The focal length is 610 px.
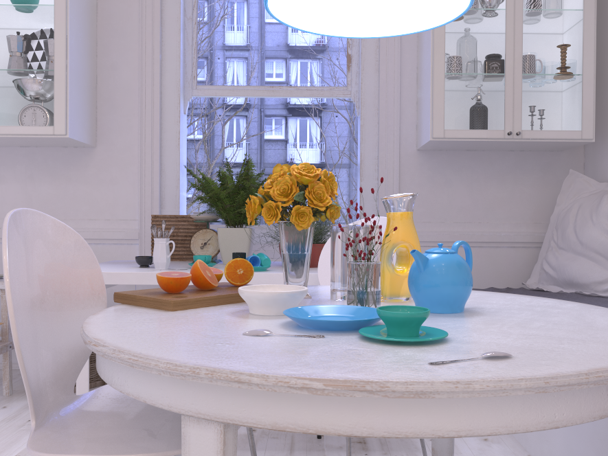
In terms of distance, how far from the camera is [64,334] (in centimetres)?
130

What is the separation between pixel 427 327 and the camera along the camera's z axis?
105cm

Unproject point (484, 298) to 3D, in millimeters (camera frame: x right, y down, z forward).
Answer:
(462, 180, 1548)

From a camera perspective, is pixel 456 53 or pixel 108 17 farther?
pixel 108 17

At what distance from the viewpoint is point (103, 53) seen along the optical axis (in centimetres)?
343

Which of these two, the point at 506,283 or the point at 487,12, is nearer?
the point at 487,12

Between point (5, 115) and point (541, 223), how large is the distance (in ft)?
9.46

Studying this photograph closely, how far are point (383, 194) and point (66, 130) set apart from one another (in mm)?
1695

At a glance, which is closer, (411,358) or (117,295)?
(411,358)

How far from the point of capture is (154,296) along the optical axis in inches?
53.3

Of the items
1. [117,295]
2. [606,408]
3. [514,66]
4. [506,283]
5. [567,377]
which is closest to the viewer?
[567,377]

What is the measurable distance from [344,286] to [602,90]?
7.92 ft

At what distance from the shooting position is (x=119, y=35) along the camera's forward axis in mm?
3429

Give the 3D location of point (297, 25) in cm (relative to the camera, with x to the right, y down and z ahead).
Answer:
(-2, -62, 186)

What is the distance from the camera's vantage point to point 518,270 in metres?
3.41

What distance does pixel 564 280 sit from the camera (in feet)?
9.76

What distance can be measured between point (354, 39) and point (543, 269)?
1.68 meters

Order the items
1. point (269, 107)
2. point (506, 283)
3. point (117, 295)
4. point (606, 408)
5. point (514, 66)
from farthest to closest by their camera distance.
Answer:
point (269, 107) → point (506, 283) → point (514, 66) → point (117, 295) → point (606, 408)

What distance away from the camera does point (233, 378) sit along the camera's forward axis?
2.53 feet

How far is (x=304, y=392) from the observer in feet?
2.44

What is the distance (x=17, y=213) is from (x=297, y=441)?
1.48 m

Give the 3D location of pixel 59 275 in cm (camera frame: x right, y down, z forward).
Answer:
(-52, 10, 130)

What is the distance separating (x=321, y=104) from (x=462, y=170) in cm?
357
